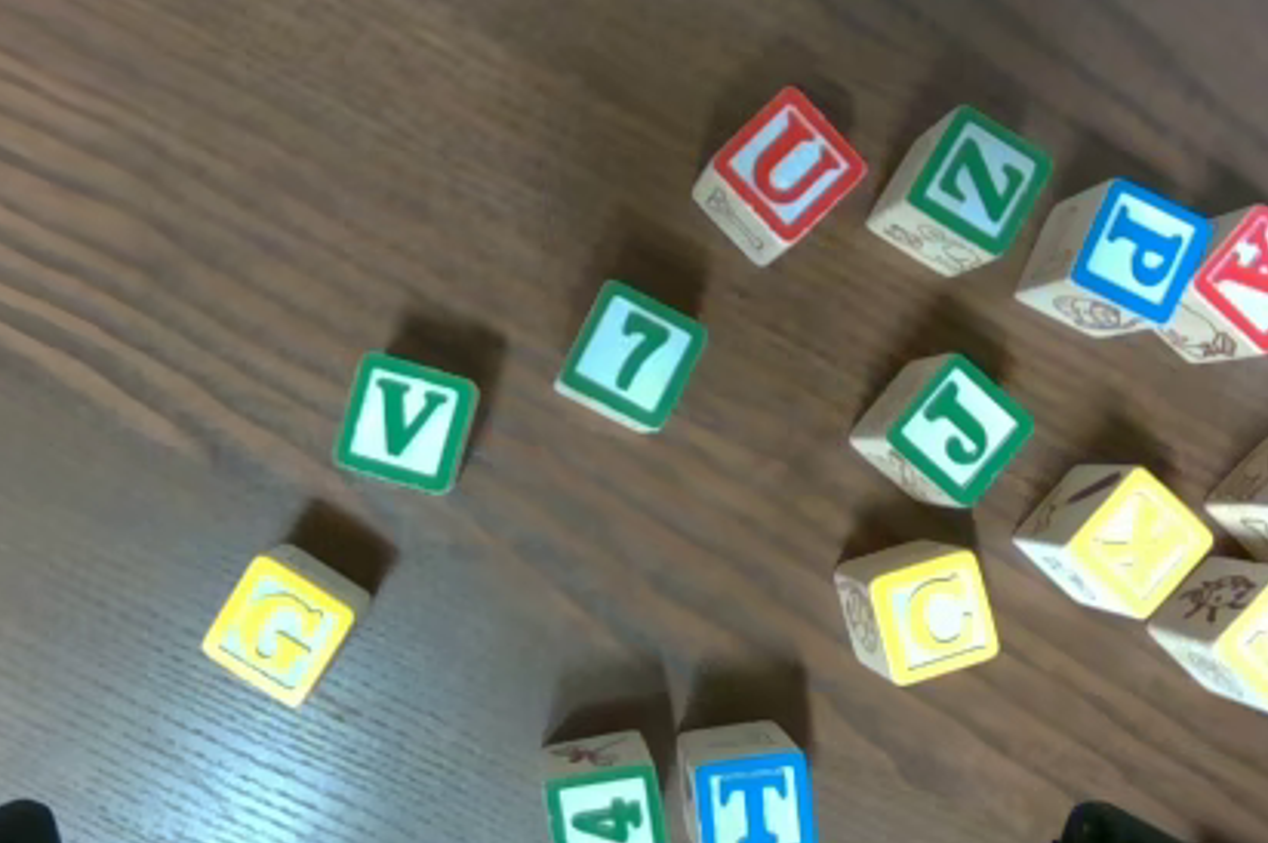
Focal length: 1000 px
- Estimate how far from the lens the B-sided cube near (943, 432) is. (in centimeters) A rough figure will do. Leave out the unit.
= 26
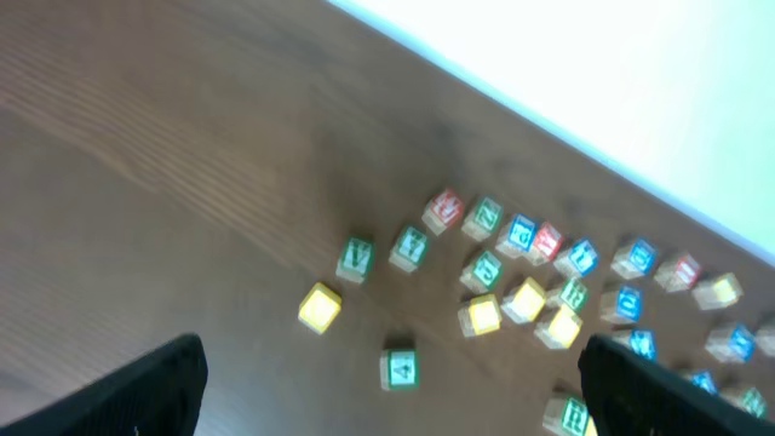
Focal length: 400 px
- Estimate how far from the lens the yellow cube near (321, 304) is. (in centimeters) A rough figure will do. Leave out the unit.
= 38
